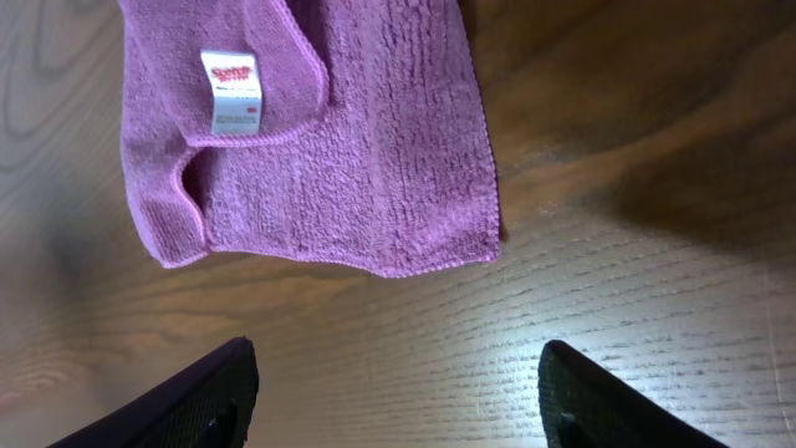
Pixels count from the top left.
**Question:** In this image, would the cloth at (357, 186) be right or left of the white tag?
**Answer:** right

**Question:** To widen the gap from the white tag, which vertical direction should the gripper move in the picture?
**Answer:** down

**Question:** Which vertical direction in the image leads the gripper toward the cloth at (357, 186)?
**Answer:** up

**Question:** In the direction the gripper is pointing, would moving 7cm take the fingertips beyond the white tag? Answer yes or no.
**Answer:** no

